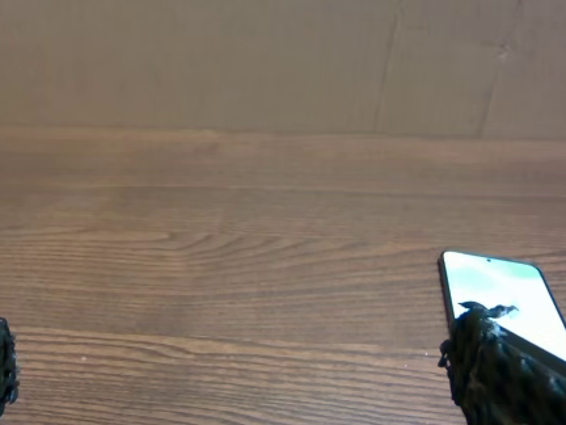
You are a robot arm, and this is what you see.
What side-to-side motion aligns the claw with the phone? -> 217 mm to the right.
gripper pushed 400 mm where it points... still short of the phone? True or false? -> false
